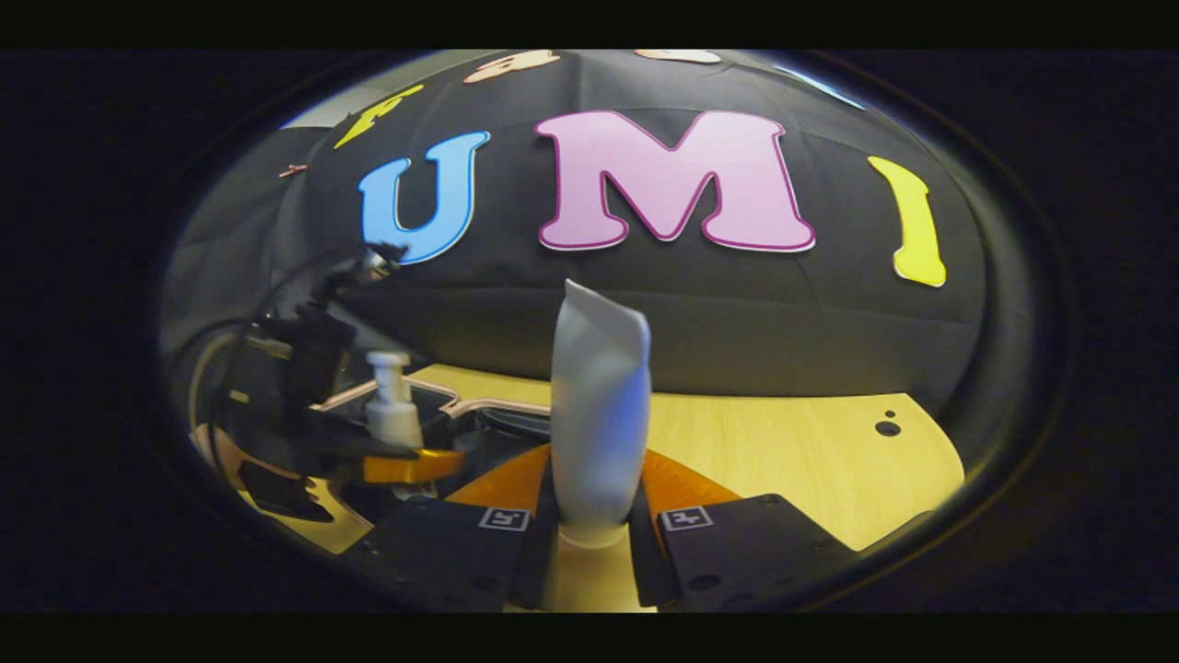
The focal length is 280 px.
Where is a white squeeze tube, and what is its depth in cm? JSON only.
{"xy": [600, 415], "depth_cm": 7.4}
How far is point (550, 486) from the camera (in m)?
0.10
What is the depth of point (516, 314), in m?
0.47
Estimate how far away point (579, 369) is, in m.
0.08
